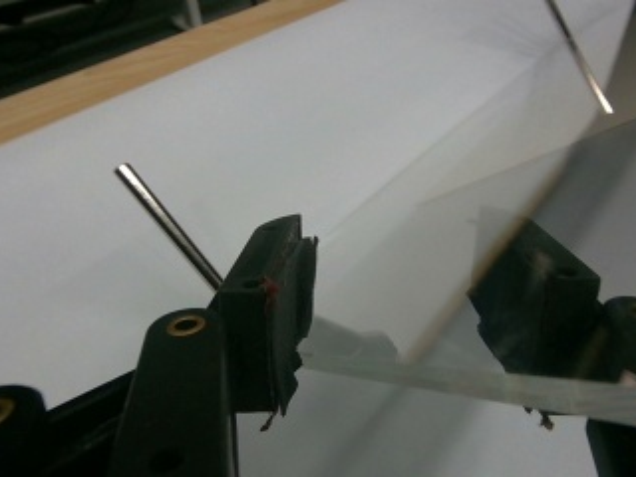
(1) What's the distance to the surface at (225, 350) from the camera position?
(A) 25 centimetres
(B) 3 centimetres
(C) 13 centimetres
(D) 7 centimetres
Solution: D
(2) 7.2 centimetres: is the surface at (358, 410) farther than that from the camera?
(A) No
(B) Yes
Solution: B
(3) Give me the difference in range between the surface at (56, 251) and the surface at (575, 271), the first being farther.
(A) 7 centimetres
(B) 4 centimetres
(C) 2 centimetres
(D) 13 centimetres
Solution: D
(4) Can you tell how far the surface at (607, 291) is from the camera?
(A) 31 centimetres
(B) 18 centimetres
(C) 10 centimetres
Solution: B
